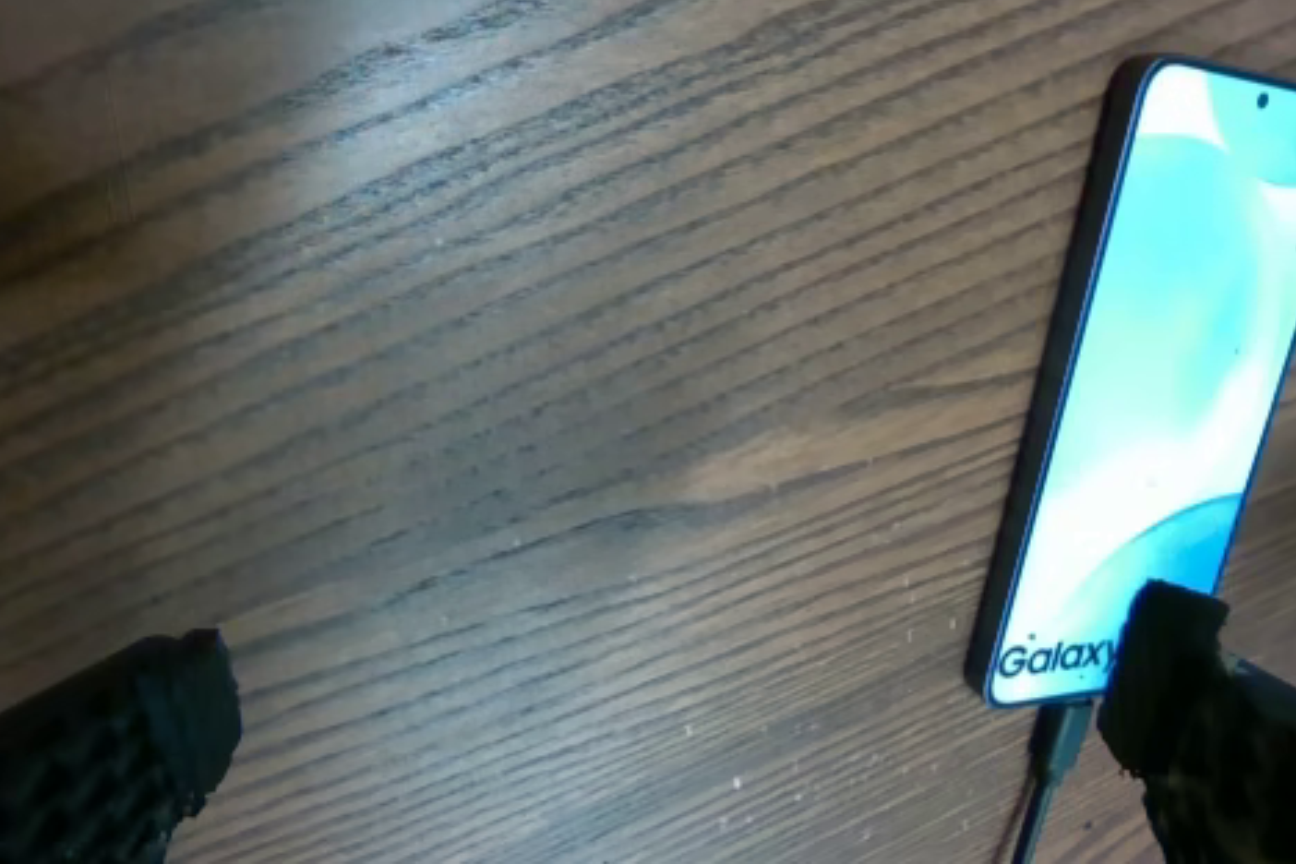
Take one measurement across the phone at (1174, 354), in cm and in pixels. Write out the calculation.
Physical span ≈ 15.6 cm
Endpoints: (1089, 694), (1245, 73)
Span in the image = √((1245 - 1089)² + (694 - 73)²) = 640 px
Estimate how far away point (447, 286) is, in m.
0.152
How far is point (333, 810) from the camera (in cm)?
17.1
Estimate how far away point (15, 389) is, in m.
0.132
